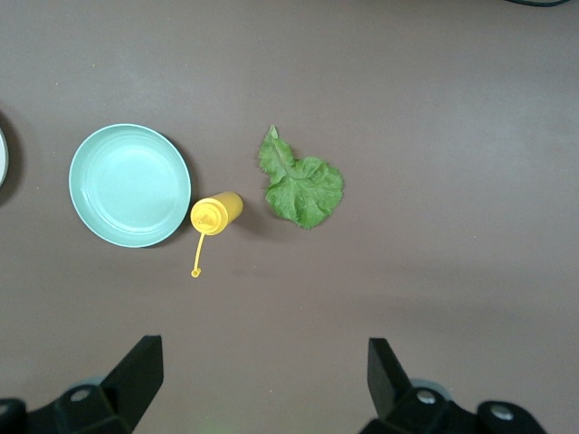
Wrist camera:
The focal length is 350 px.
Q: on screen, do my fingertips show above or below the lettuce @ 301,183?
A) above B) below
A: B
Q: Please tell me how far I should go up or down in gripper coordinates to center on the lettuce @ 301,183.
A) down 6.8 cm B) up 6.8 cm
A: B
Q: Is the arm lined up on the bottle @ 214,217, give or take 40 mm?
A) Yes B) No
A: B
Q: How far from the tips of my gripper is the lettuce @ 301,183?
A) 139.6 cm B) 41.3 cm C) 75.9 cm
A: B
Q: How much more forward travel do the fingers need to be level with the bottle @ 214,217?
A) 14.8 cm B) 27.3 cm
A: B
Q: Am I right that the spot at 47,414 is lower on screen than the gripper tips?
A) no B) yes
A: B
